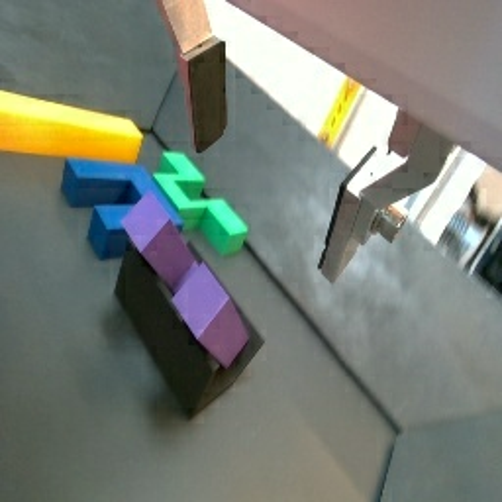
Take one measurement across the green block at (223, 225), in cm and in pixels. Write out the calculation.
True size ≈ 4.8 cm
Edges: (209, 238), (235, 215)
Apparent size = √((235 − 209)² + (238 − 215)²) = 35 px
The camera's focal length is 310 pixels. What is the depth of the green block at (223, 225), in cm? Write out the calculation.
Depth = focal length × true size ÷ apparent size = 310 × 4.8 ÷ 35 = 42.5 cm
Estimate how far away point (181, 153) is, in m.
0.557
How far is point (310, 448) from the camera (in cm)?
29.3
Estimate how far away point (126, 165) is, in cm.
39.5
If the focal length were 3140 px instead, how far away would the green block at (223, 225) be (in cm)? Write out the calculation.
Depth = focal length × true size ÷ apparent size = 3140 × 4.8 ÷ 35 = 430.6 cm
